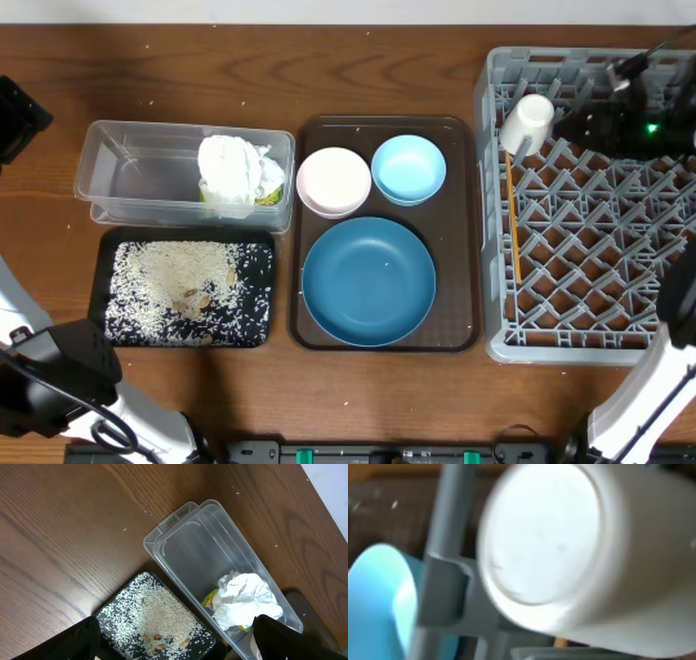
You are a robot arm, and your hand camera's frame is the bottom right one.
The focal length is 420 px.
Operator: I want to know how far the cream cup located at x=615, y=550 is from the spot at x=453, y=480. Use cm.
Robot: 9.0 centimeters.
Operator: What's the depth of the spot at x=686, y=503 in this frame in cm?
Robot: 13.2 centimeters.
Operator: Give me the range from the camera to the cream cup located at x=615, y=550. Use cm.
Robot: 11.4 centimeters.
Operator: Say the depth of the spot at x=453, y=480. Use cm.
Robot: 18.0 centimeters.
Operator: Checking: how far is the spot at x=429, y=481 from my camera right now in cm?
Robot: 35.9 centimeters.
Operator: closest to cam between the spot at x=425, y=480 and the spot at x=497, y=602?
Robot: The spot at x=497, y=602.
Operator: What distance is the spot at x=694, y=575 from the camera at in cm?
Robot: 13.3 centimeters.
